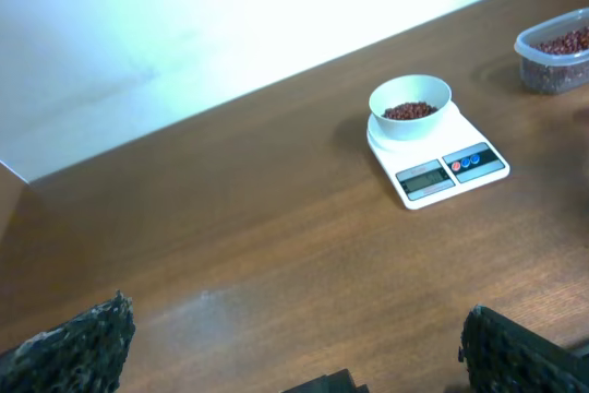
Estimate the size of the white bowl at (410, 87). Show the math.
Actual size: about 11.5 cm
Edge pixels: (370, 107), (445, 107)
Size in pixels = 445 - 370 = 75 px
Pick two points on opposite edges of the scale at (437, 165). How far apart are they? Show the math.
Actual size: about 15.7 cm
Edge pixels: (382, 166), (478, 131)
Size in pixels = sqrt((478 - 382)^2 + (166 - 131)^2) = 102 px
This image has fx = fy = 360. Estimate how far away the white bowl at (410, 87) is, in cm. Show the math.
Distance = focal length * actual size / size in pixels = 360 * 11.5 / 75 = 55.2 cm
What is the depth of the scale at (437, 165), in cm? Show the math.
Distance = focal length * actual size / size in pixels = 360 * 15.7 / 102 = 55.4 cm
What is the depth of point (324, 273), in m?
0.470
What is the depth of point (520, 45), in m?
0.571
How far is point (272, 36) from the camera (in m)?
0.796
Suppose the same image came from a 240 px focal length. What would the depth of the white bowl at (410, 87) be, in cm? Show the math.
Distance = focal length * actual size / size in pixels = 240 * 11.5 / 75 = 36.8 cm
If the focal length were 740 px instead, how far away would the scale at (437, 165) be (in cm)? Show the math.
Distance = focal length * actual size / size in pixels = 740 * 15.7 / 102 = 113.9 cm
